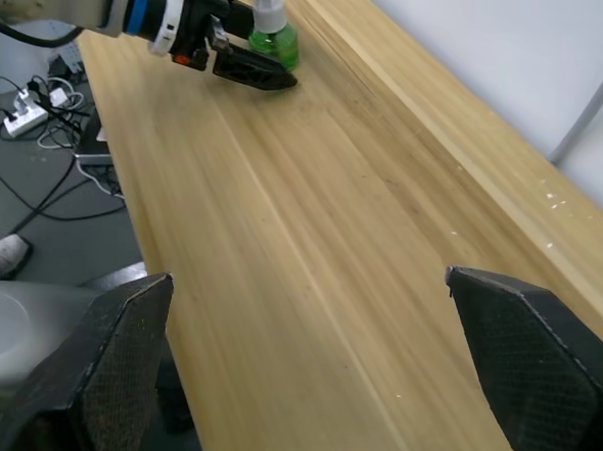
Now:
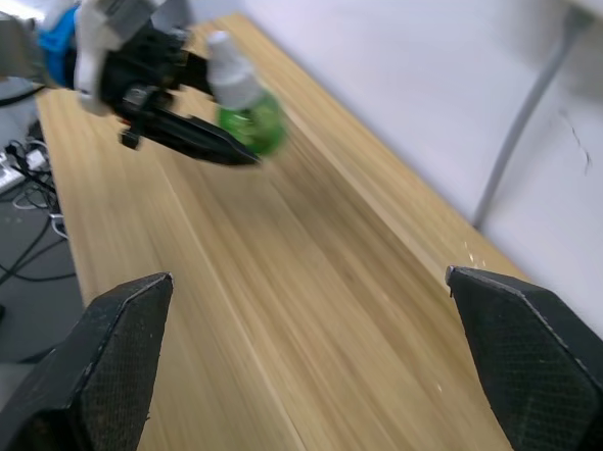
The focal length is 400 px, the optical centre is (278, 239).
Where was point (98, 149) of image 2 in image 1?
[140, 71]
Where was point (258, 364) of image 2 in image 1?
[319, 295]
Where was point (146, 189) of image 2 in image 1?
[193, 114]
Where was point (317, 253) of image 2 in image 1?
[379, 185]
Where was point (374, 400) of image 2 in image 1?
[443, 335]
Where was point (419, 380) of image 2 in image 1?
hidden
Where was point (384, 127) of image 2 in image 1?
[453, 54]
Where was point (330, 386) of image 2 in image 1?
[395, 319]
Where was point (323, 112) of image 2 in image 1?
[383, 38]
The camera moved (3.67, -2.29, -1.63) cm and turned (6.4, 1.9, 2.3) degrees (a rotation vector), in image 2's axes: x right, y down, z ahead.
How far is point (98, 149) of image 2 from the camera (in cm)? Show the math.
In image 1: (140, 71)
Lens distortion: small
Without the rotation = (140, 71) rotated by (-6.4, -1.9, -2.3) degrees = (125, 125)
Shift in x = 125 − 98 = 27 px
Pixels from centre = 125 − 278 = -153 px
Depth = (focal length × move right − pixels from centre × move ahead) / shift = (400 × 3.67 − (-153) × (-1.63)) / 27 = (1468 − 249.39) / 27 = 1218.61 / 27 = 45.1 cm
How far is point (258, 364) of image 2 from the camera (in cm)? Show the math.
In image 1: (319, 295)
Lens distortion: small
Without the rotation = (319, 295) rotated by (-6.4, -1.9, -2.3) degrees = (310, 340)
Shift in x = 310 − 258 = 52 px
Pixels from centre = 310 − 278 = 32 px
Depth = (focal length × move right − pixels from centre × move ahead) / shift = (400 × 3.67 − 32 × (-1.63)) / 52 = (1468 − (-52.16)) / 52 = 1520.16 / 52 = 29.2 cm
